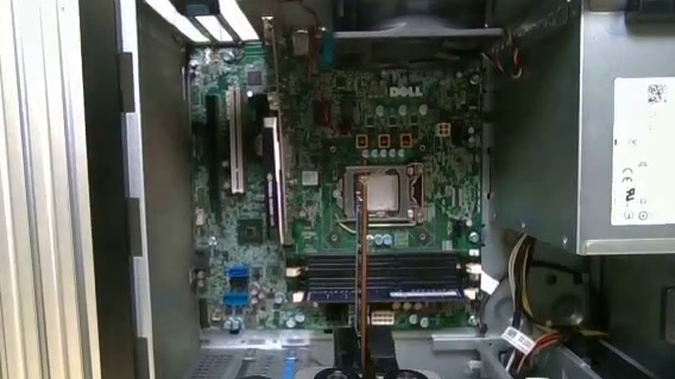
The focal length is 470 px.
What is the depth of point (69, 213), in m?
0.420
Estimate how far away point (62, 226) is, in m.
0.421
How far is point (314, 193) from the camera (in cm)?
39.9
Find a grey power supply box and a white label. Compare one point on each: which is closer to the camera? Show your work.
Grey power supply box: at (536, 126), depth ≈ 30.6 cm
White label: at (653, 151), depth ≈ 25.0 cm
Depths: 25.0 < 30.6
Closer to the camera: white label
